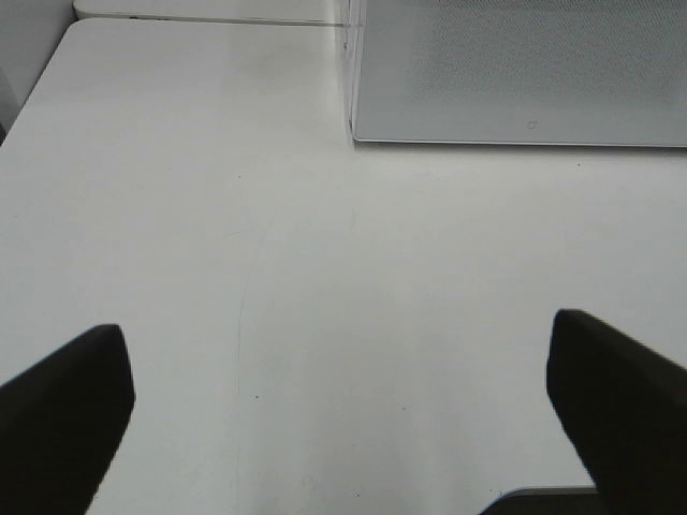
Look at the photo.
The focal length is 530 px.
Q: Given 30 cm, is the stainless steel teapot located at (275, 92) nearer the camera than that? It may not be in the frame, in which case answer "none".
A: none
Q: Find the white table and give the pixel. It may not be in the frame, in which case answer "none".
A: (216, 214)
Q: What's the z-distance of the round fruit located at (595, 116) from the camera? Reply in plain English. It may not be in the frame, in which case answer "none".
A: none
